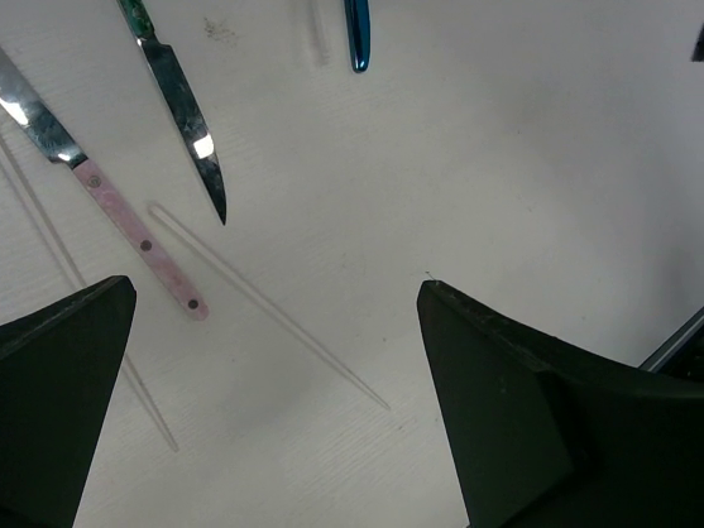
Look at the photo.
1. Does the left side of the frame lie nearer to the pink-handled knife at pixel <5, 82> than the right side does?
yes
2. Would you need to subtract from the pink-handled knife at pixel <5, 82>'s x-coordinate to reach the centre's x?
no
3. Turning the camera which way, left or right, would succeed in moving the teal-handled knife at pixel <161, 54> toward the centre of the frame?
left
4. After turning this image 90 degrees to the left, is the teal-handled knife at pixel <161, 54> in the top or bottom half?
bottom
